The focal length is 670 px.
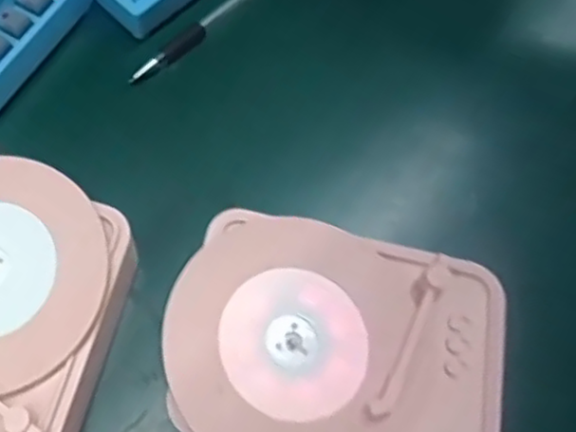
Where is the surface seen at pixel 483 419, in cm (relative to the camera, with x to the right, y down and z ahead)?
(7.2, 7.6, 28.5)

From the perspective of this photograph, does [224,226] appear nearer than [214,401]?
No

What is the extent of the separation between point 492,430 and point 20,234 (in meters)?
0.20

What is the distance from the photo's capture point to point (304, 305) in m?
0.28

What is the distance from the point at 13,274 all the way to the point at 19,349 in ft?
0.23

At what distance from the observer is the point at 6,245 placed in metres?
0.28

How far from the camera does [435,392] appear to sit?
0.29 m

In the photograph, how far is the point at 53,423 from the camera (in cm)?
26.3

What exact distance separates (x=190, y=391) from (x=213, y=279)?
46mm

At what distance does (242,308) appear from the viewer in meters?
0.28

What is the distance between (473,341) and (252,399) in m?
0.09

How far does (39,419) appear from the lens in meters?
0.26

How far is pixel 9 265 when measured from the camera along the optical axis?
275 mm

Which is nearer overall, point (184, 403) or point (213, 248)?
point (184, 403)

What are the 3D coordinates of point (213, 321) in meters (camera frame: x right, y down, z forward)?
(-0.031, 0.042, 0.278)

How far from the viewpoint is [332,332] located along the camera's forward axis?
0.28 meters

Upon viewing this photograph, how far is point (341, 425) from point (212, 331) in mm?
59

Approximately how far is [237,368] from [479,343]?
0.10 metres

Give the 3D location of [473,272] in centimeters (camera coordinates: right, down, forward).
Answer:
(7.5, 2.2, 30.3)

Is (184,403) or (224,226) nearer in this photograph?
(184,403)

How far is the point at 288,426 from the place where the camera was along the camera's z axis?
268 mm
